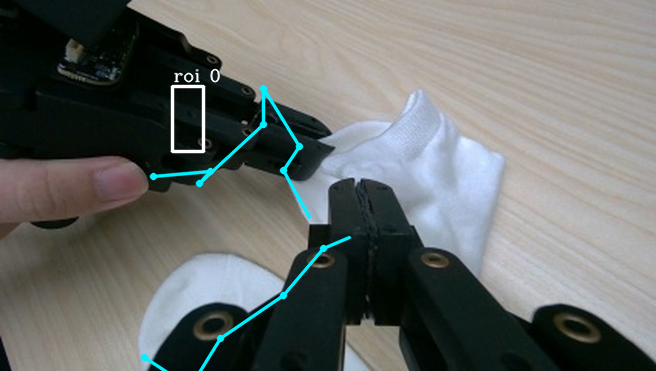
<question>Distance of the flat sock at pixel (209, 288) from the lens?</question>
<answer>The flat sock at pixel (209, 288) sits about 16.3 cm away.</answer>
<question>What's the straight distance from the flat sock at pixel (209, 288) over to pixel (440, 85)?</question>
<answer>About 17.5 cm apart.</answer>
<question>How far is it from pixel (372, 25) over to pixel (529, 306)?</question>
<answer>20.8 cm</answer>
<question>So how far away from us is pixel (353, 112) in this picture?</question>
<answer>Around 21.0 cm.</answer>
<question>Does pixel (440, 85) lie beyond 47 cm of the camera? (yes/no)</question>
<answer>No.</answer>
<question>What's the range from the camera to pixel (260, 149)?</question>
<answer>Depth: 14.8 cm.</answer>
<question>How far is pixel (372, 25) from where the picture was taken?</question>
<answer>The camera is 24.8 cm from pixel (372, 25).</answer>
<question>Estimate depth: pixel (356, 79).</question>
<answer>The camera is 22.3 cm from pixel (356, 79).</answer>
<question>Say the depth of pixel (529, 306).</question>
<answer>Somewhere near 14.1 cm.</answer>
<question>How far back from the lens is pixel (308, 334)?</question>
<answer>Around 5.1 cm.</answer>
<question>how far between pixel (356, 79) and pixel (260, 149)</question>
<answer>Approximately 10.5 cm.</answer>
